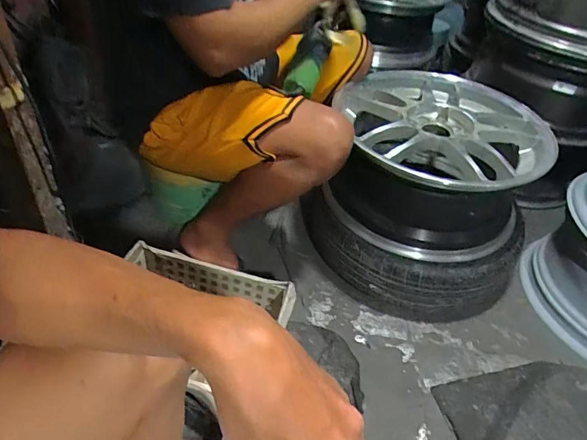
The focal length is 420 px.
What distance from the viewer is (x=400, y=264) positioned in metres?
0.86

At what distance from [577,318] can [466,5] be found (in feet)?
4.41

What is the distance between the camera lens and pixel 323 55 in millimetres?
980

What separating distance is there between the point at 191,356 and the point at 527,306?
3.199 ft

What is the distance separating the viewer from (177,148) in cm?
81.1

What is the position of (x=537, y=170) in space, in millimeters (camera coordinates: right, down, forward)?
(450, -91, 775)

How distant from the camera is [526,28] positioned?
1.09 meters

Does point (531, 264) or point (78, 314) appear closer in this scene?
point (78, 314)

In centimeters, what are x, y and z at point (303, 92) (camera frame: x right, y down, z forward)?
(1.8, -22.9, 75.2)

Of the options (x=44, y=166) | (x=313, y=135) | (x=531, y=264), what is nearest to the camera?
(x=44, y=166)

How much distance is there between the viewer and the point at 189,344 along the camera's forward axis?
22.7cm

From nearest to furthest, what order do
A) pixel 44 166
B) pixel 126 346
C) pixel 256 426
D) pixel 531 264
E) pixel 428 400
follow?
pixel 256 426, pixel 126 346, pixel 44 166, pixel 428 400, pixel 531 264

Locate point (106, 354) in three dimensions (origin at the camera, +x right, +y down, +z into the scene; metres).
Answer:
(-0.133, 0.096, 0.300)

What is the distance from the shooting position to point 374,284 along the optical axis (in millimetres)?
915

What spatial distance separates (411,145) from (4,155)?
658 mm

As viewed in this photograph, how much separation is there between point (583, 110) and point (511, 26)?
0.28 meters

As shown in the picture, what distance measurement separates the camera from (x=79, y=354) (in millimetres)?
301

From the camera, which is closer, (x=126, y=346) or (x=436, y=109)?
(x=126, y=346)

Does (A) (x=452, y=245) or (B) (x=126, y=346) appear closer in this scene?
(B) (x=126, y=346)

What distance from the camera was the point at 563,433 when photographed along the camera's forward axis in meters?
0.77

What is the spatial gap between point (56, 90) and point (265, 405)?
0.98 metres

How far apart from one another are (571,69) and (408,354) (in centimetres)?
79.8

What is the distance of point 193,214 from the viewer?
109.8cm
